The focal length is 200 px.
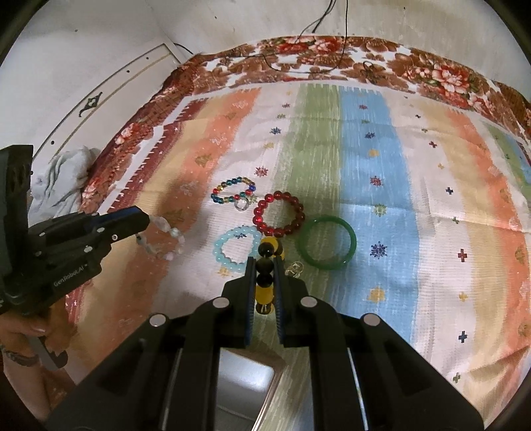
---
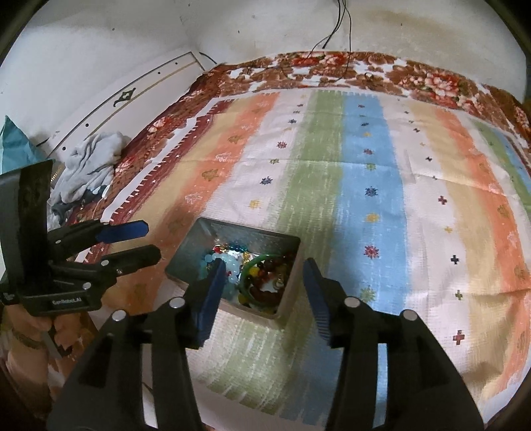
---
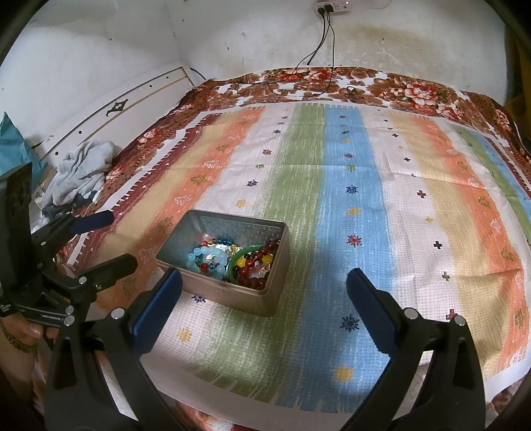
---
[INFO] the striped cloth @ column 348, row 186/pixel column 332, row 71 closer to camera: striped cloth @ column 348, row 186
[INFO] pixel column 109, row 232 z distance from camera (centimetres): 35.9
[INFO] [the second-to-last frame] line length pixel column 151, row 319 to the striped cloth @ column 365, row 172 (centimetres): 37.4
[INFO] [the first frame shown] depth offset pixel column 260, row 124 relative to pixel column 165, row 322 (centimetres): 35.7
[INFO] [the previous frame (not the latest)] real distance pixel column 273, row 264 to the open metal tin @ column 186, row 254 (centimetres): 11.4
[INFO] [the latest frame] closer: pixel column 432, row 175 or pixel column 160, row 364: pixel column 160, row 364
